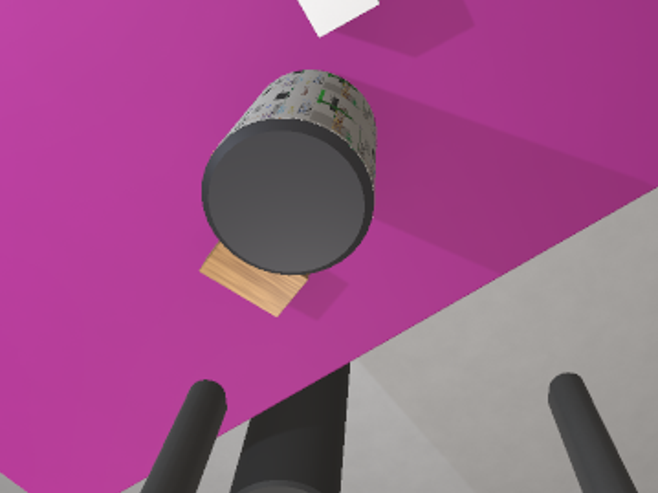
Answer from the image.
### Which is further off, the can at pixel (296, 176) or point (198, 30)? Reply in plain English.
Point (198, 30), by depth.

### Which is further off, point (640, 270) or point (292, 70)? Reply in plain English.
Point (640, 270), by depth.

### Which is further off, the block at pixel (252, 281) or point (477, 376)? Reply in plain English.
Point (477, 376), by depth.

### Which is further off, point (468, 394) or point (464, 70)? Reply in plain English.
Point (468, 394), by depth.

